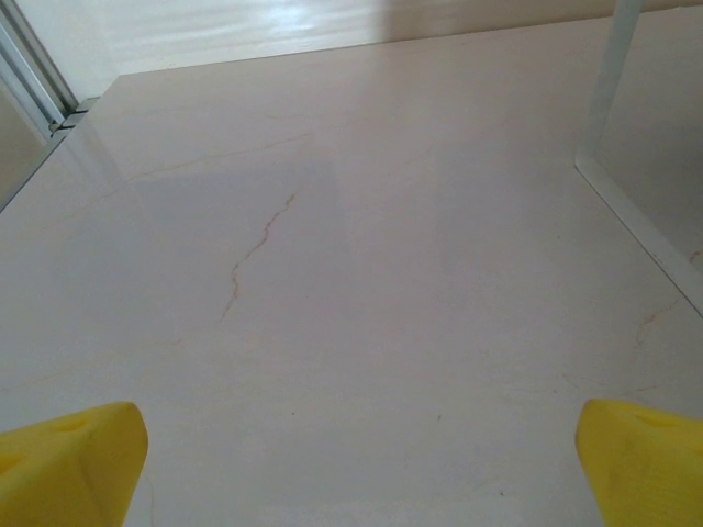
What's the depth of the white shelf leg seen at (610, 77) in this frame?
About 21.6 cm

Is the spot at (43, 104) at less than 100 cm from the camera? Answer yes or no.
Yes

Who's farther from the camera here, the spot at (197, 394) or the spot at (509, 208)?
The spot at (509, 208)

Camera distance of the spot at (343, 405)?
About 17.0 cm

Estimate depth: the spot at (668, 479).
About 6.8 cm

In this picture, how far from the camera is the spot at (211, 321)?
About 20.6 cm

